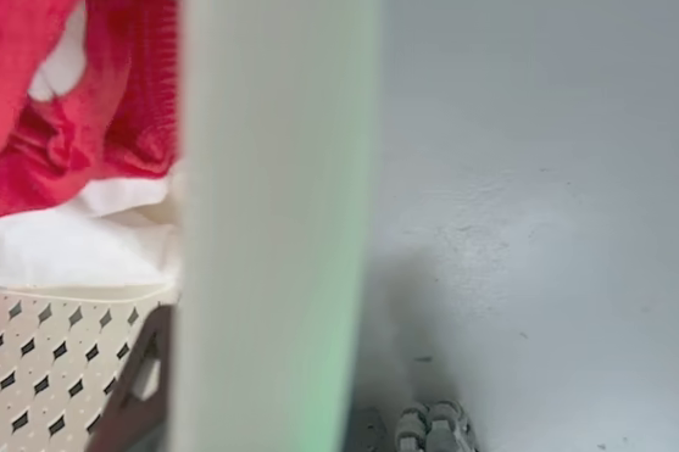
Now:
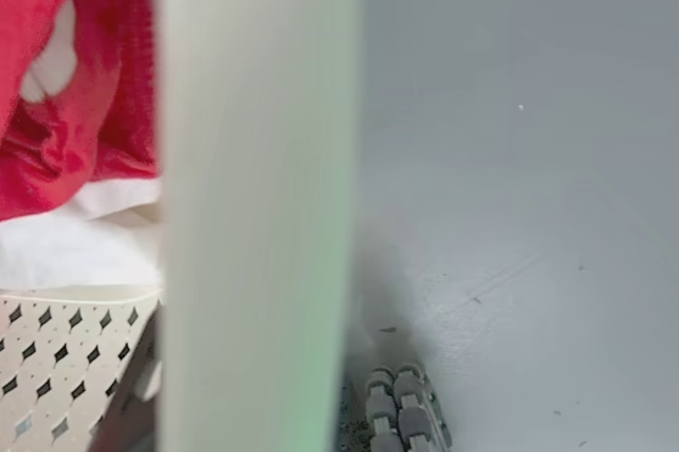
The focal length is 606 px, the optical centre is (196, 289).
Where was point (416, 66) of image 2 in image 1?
[471, 91]
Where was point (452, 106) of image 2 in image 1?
[510, 136]
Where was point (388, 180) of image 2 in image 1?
[431, 212]
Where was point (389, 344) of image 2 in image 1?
[424, 373]
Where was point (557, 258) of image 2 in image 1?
[616, 300]
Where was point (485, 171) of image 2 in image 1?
[543, 207]
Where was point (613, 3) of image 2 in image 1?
out of view
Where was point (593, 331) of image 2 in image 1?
[647, 375]
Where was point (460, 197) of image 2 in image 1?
[511, 233]
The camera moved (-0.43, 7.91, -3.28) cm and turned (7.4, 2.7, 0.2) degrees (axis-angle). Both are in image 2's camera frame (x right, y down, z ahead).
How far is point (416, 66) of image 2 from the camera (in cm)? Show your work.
Same point in image 1: (471, 91)
Lens distortion: small
Without the rotation = (471, 91) rotated by (-7.4, -2.7, -0.2) degrees = (429, 177)
Shift in y = 177 - 66 = 111 px
Pixels from centre = 177 - 289 = -112 px
Depth = (focal length · move down - pixels from centre · move ahead) / shift = (606 · 7.91 - (-112) · (-3.28)) / 111 = (4793.46 - 367.36) / 111 = 4426.1 / 111 = 39.9 cm
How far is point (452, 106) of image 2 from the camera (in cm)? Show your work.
Same point in image 1: (510, 136)
Lens distortion: small
Without the rotation = (510, 136) rotated by (-7.4, -2.7, -0.2) degrees = (467, 219)
Shift in y = 219 - 106 = 113 px
Pixels from centre = 219 - 289 = -70 px
Depth = (focal length · move down - pixels from centre · move ahead) / shift = (606 · 7.91 - (-70) · (-3.28)) / 113 = (4793.46 - 229.6) / 113 = 4563.86 / 113 = 40.4 cm
